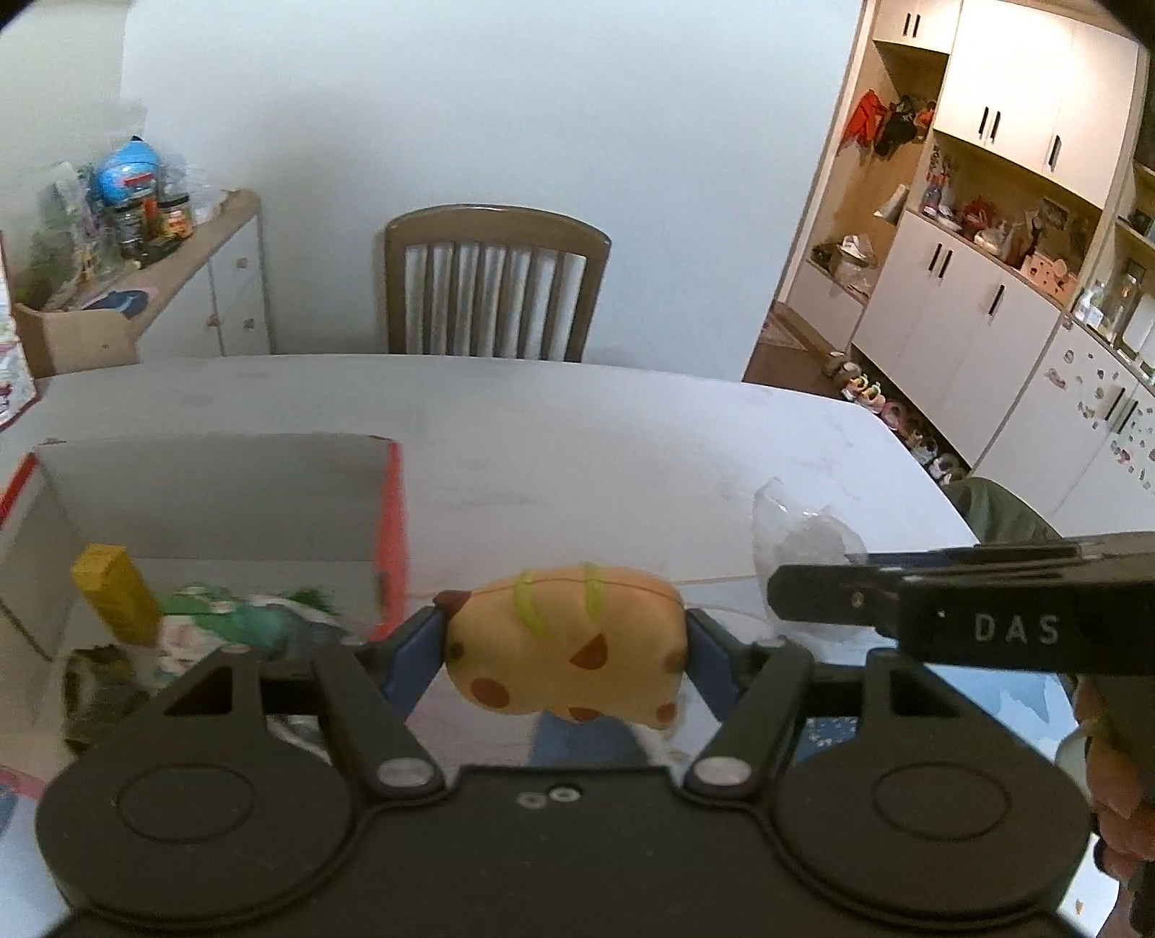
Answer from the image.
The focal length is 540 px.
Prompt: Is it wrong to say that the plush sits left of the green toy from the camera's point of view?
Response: yes

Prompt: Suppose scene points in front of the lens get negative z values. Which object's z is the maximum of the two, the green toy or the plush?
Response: the plush

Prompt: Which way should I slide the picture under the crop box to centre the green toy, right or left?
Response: right

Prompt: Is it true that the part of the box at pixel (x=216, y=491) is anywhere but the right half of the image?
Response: yes

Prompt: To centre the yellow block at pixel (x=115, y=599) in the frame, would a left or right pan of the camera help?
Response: left

